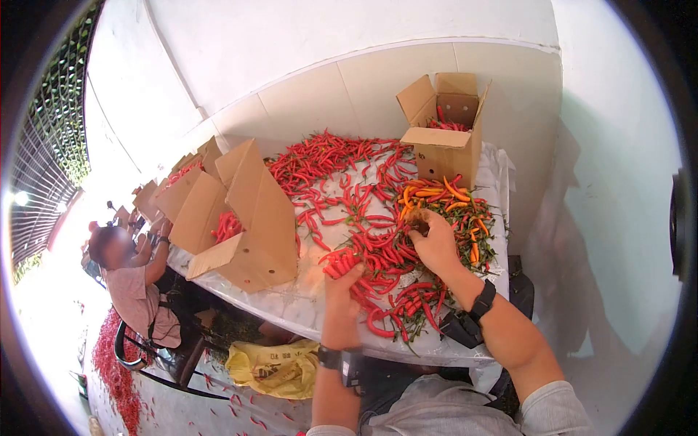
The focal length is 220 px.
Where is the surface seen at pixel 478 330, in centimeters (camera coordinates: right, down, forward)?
(20.1, 16.4, 27.4)

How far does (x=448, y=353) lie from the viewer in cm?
30.0

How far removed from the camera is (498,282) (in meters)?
0.343

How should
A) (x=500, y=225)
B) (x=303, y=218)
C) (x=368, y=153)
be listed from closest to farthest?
(x=500, y=225) → (x=303, y=218) → (x=368, y=153)

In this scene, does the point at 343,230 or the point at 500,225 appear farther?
the point at 343,230

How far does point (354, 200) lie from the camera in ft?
2.064

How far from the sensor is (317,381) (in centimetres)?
31.3

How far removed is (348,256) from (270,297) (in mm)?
254

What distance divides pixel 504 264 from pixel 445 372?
0.901ft

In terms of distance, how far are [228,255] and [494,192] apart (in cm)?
62.1

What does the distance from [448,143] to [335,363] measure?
17.31 inches

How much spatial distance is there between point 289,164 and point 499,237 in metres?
0.785

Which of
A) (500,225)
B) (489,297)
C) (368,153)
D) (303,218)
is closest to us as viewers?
(489,297)

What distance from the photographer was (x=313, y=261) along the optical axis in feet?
1.723

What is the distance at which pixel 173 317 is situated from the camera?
0.779 m

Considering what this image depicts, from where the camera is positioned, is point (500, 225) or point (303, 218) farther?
point (303, 218)

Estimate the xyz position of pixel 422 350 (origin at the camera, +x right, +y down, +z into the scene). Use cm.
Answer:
(12.6, 21.1, 31.9)

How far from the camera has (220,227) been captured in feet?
1.495

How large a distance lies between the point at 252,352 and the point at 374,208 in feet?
2.795

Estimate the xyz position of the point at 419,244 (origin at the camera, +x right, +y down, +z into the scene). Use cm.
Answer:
(11.4, 3.1, 34.5)

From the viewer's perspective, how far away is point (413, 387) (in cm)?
37.9

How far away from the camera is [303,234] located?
0.603 m
